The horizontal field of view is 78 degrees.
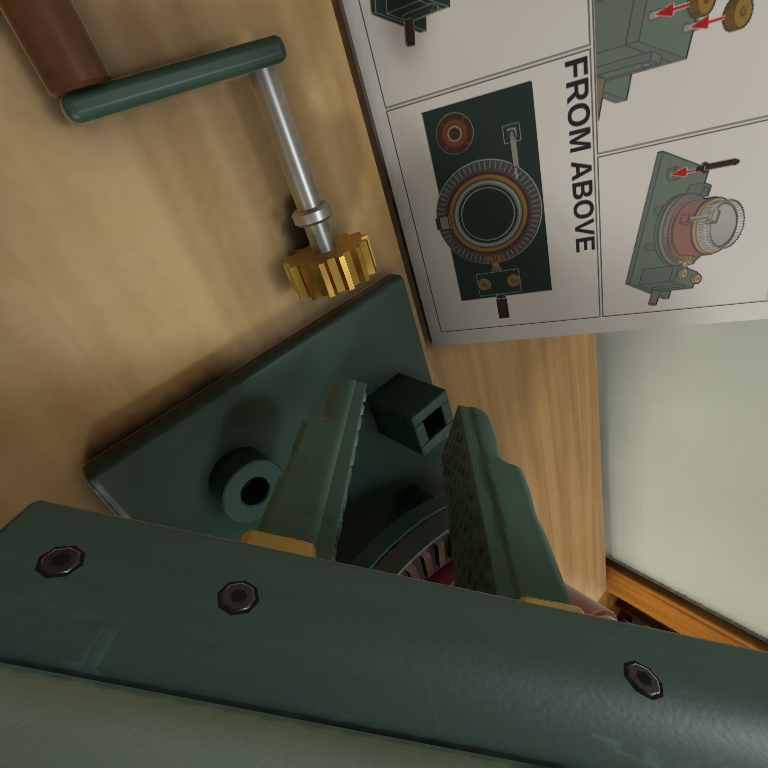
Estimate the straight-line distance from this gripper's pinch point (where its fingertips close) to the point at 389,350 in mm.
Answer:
98

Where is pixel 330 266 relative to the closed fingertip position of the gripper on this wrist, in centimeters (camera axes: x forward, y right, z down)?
(3.4, -2.8, -5.8)

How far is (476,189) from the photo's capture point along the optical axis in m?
0.227

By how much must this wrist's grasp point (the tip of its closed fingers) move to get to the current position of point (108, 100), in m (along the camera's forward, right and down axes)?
(-0.013, -0.088, -0.095)

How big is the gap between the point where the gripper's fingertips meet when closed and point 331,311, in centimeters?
9.1

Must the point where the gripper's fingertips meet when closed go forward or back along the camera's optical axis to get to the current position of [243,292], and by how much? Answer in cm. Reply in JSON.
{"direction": "forward", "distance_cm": 4.7}

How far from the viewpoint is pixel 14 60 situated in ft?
0.448

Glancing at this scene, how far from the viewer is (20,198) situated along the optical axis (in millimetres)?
145

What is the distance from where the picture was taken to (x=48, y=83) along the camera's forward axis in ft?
0.438

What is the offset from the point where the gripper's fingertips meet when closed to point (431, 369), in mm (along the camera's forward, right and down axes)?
(137, 22, -20)

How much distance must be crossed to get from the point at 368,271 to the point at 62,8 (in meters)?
0.120

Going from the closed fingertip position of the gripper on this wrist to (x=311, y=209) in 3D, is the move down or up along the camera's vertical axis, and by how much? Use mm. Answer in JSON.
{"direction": "up", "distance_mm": 79}

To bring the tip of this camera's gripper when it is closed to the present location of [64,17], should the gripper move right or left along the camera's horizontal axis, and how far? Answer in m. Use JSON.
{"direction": "left", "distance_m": 0.094}

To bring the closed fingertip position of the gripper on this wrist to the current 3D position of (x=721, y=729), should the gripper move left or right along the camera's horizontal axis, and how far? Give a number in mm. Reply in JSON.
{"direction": "right", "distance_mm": 32}

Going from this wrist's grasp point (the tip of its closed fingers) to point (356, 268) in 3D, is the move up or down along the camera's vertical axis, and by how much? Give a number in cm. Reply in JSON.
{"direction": "up", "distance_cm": 5.9}

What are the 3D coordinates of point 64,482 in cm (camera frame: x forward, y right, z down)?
(17.4, -11.8, 3.6)

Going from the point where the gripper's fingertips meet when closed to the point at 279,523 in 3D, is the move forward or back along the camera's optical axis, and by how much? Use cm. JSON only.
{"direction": "back", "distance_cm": 6.8}

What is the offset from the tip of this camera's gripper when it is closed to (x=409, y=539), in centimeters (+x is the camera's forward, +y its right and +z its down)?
(6.3, 0.5, 5.9)
